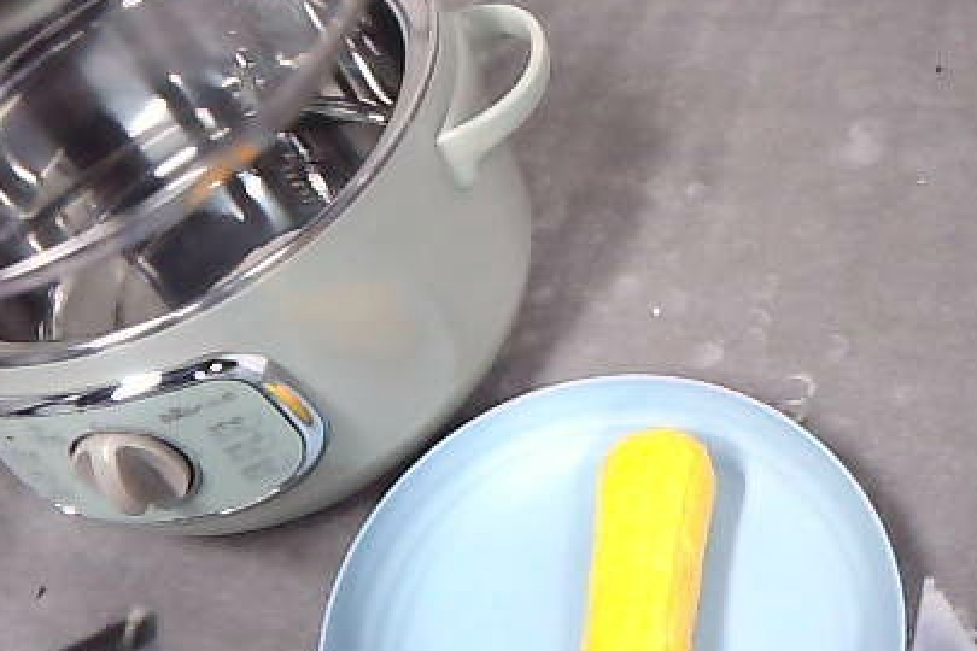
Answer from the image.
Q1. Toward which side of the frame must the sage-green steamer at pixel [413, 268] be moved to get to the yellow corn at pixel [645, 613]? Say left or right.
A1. right

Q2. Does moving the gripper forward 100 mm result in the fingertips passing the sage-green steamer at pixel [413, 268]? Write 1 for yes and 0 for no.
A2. 0

